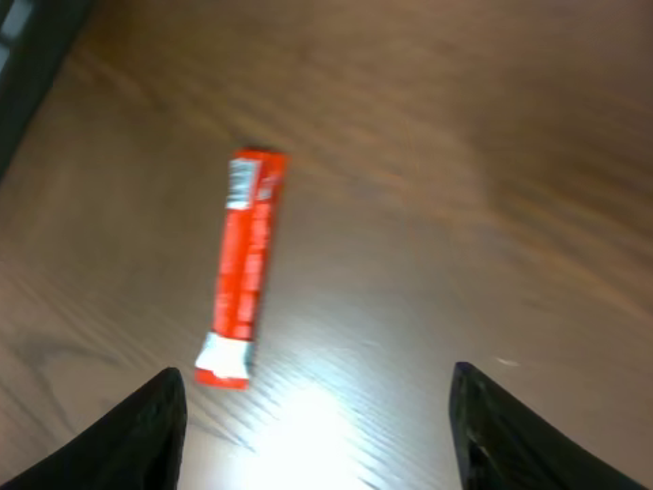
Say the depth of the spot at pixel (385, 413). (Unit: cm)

26.4 cm

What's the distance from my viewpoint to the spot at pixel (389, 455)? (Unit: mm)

262 mm

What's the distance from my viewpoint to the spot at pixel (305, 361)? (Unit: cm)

27.9 cm

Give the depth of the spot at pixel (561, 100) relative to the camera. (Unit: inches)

9.8 in

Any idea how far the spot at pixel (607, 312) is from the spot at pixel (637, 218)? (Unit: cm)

5.2 cm

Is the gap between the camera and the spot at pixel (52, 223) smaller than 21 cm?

no

